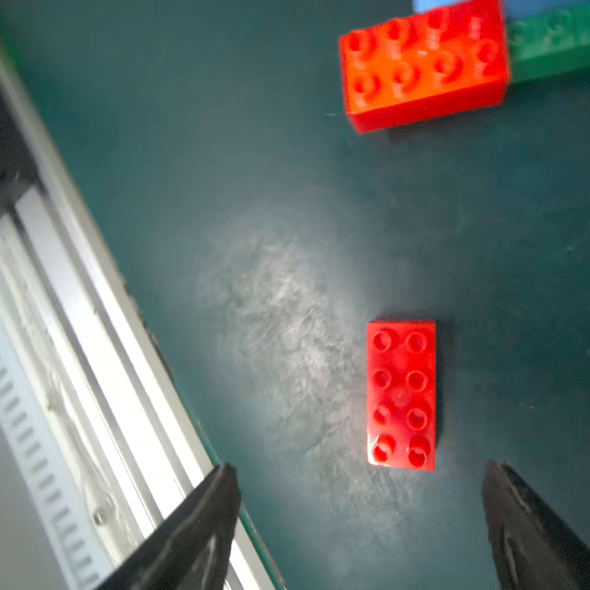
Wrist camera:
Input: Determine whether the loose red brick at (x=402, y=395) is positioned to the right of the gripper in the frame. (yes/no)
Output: Yes.
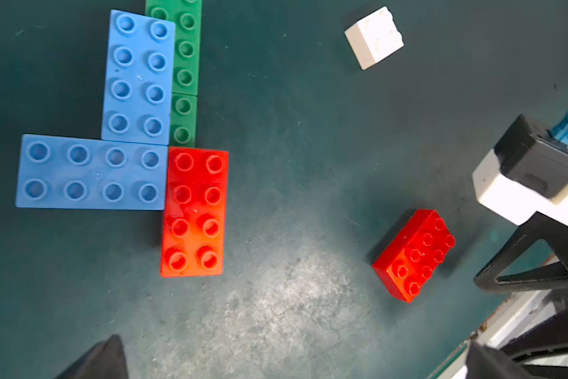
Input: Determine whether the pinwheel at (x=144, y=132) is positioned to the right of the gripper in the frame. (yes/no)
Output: No.
